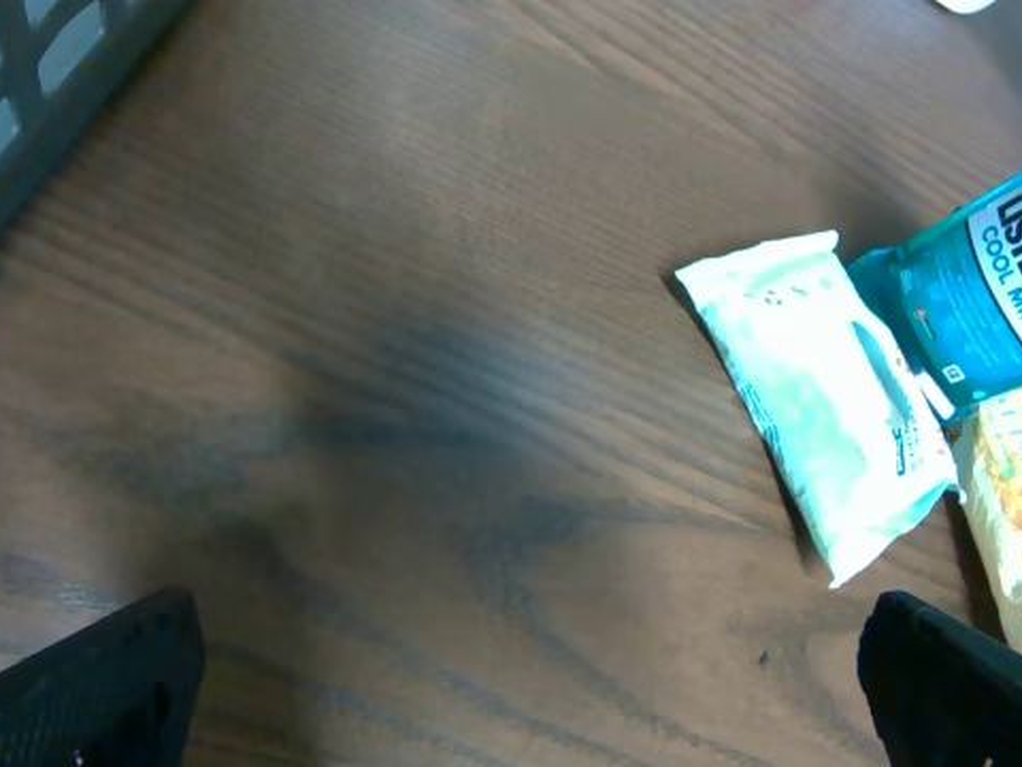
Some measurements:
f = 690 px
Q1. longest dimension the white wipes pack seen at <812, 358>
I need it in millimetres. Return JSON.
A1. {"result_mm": 114}

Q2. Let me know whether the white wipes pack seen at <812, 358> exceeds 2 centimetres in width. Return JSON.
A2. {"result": true}

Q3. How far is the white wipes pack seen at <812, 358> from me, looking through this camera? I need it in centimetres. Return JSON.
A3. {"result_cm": 24.1}

